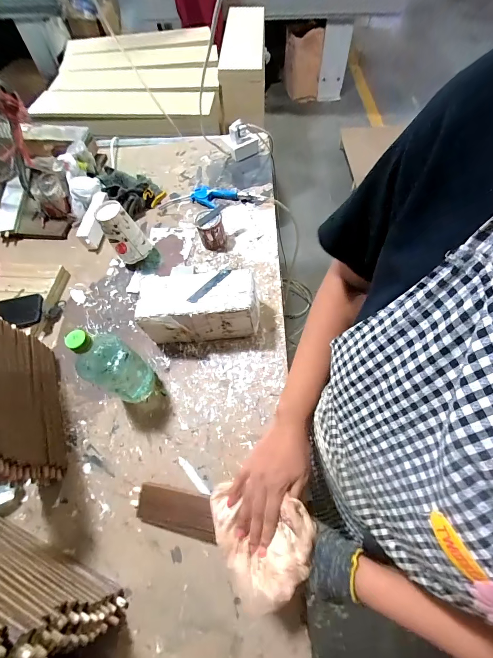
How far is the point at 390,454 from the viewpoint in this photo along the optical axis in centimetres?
23.8

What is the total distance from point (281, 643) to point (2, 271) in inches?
37.59

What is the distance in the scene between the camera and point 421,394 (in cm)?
20.8

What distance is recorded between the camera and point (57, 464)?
20.93 inches

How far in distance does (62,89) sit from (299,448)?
2296 millimetres

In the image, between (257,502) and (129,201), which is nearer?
(257,502)

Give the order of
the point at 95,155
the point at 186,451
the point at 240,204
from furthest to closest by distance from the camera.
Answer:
the point at 95,155 → the point at 240,204 → the point at 186,451

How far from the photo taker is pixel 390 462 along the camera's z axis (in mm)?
239

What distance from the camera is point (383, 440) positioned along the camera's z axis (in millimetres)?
242

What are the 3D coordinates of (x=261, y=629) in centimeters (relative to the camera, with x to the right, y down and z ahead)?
(2.1, 40.3, 40.1)

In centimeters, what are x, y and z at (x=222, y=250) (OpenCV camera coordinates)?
(-6.2, -20.2, 77.4)

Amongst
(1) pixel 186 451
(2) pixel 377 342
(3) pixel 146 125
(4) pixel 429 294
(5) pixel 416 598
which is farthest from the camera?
(3) pixel 146 125

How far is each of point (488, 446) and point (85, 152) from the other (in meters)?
1.246

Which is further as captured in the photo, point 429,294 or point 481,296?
point 429,294

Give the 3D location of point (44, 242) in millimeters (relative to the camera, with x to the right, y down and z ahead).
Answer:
(-591, -253, 891)

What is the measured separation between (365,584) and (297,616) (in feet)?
0.504

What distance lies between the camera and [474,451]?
0.553 ft

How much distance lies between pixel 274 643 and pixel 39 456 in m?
0.443

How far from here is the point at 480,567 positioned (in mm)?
177

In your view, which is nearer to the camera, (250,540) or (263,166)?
(250,540)

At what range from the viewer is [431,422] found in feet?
0.680

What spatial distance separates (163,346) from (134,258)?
258 mm

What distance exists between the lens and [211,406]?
0.569m
